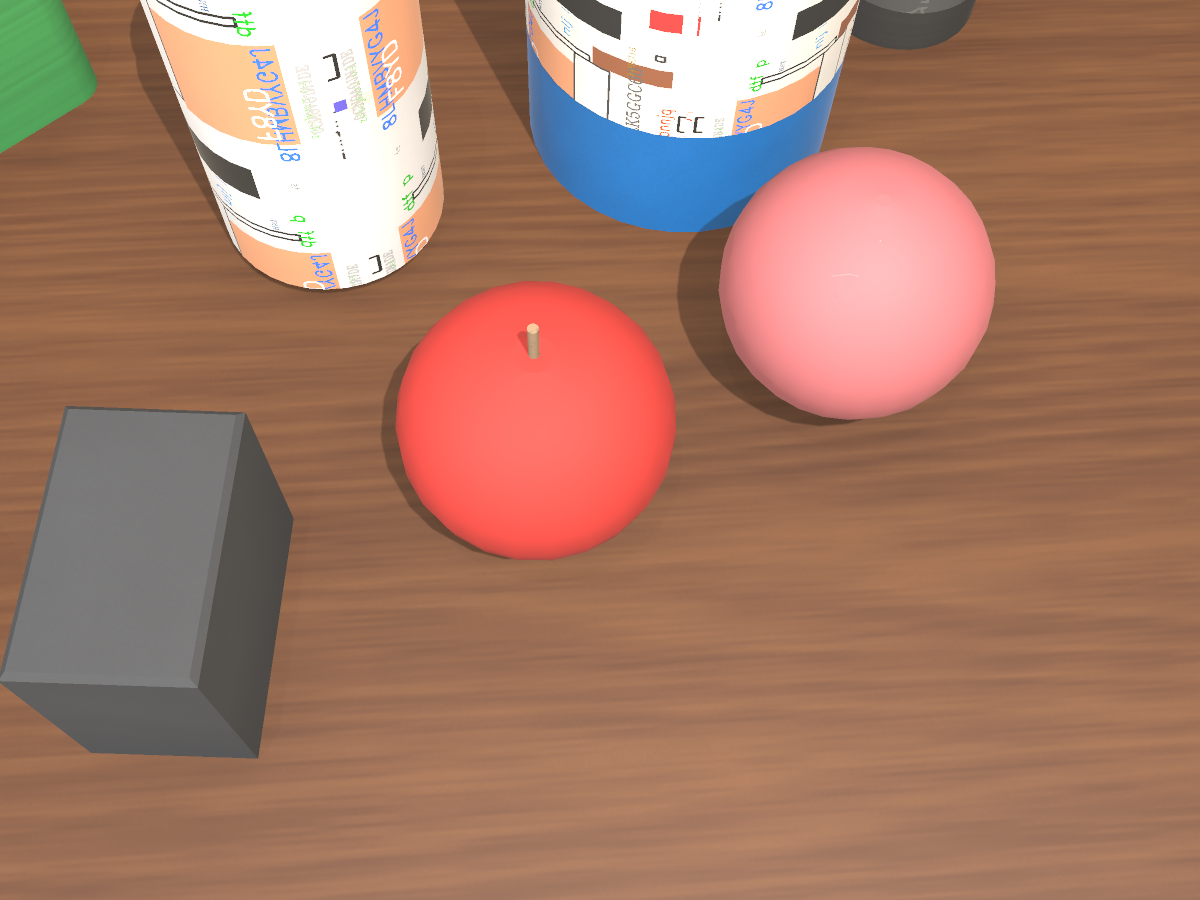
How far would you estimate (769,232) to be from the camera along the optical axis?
0.302 meters

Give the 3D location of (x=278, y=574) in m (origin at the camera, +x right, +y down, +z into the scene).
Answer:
(-0.077, 0.030, 0.312)

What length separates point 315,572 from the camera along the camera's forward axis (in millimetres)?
321

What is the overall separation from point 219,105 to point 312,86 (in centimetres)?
2.3

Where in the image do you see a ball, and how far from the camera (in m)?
[857, 283], 0.291 m

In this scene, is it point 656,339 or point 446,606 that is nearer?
point 446,606

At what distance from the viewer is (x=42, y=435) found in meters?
0.337

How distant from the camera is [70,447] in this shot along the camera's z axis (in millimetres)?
271

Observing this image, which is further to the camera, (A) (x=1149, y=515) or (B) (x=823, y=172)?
(A) (x=1149, y=515)

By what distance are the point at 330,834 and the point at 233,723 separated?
3.7 centimetres

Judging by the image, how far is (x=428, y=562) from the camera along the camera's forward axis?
1.061 feet

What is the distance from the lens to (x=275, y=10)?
0.867 ft

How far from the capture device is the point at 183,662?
0.251 meters

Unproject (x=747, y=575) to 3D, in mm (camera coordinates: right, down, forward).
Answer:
(36, 31, 324)

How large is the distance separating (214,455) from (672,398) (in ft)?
0.336

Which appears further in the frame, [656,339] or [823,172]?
[656,339]

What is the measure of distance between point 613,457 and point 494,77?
164mm

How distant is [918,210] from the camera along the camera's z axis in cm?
29.4
